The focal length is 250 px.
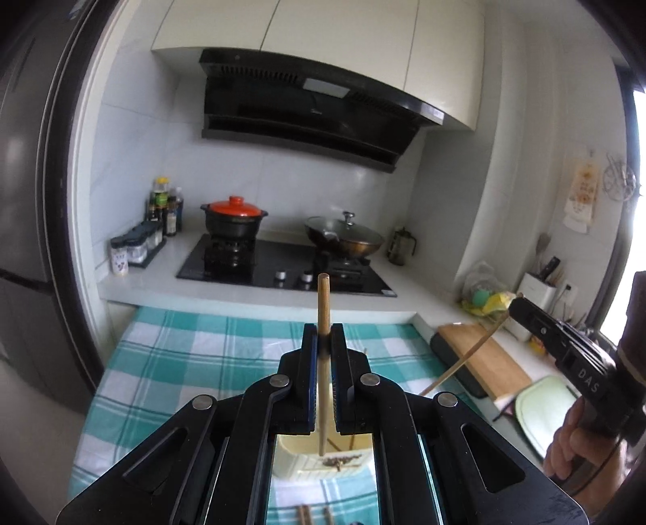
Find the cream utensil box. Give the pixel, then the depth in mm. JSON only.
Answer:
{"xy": [323, 460], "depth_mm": 260}

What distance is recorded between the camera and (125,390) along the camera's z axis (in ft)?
1.108

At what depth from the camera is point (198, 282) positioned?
0.676 metres

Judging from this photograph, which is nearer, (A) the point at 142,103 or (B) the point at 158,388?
(B) the point at 158,388

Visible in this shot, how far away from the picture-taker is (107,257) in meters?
0.557

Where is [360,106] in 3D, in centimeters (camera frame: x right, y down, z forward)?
(15.5, -63.6, 83.1)

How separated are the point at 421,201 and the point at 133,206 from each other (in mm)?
1291

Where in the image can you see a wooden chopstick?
[323, 307]

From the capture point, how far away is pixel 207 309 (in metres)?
0.622

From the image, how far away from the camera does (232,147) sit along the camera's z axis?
3.186 feet

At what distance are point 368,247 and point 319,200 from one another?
41.6cm

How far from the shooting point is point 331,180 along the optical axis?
3.742 feet

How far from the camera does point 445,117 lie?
788 millimetres

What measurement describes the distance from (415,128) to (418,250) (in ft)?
1.924

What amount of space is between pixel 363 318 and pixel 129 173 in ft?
3.051

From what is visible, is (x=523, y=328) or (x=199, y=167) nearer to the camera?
(x=523, y=328)

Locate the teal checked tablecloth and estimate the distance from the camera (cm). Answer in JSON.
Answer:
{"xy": [182, 364], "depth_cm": 46.0}

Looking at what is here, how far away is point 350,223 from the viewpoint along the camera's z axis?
95.0 cm

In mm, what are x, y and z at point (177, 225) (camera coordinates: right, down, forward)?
(-637, -185, 963)
